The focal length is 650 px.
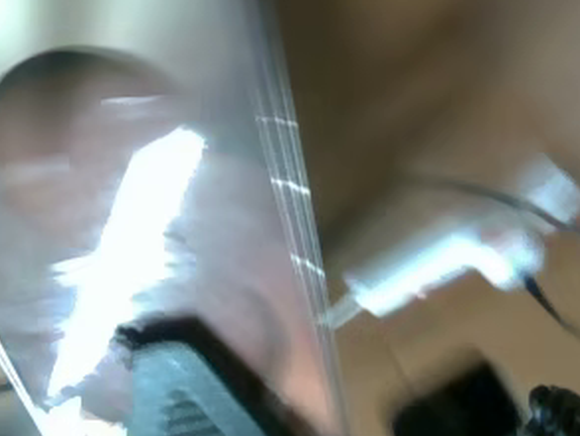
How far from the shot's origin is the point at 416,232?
567 mm

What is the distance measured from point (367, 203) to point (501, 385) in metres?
0.290

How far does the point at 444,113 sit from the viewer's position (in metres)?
0.423

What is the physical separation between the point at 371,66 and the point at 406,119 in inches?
3.23

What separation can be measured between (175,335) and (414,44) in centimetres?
22.6

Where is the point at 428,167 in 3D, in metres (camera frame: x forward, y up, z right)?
(0.487, 0.038, 0.104)

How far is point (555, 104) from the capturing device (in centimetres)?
51.5

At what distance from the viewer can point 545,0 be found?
14.29 inches

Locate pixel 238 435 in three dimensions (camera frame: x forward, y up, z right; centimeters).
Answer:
(16.8, -5.6, -1.3)

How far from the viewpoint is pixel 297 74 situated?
0.984 feet

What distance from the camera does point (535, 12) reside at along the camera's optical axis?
1.217 ft

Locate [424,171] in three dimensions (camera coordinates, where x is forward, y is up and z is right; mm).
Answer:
(490, 35, 101)

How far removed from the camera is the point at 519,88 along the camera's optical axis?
45.2 cm

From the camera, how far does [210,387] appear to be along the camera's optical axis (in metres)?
0.165

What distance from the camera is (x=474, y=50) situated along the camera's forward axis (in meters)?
0.370
